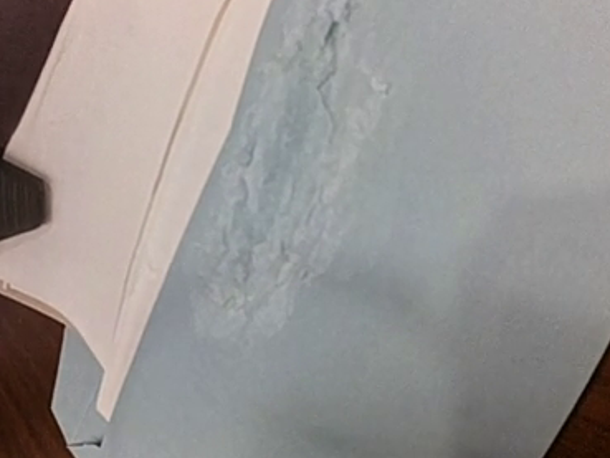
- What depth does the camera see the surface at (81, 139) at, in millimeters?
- Approx. 147 mm
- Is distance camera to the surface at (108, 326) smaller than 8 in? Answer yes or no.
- Yes
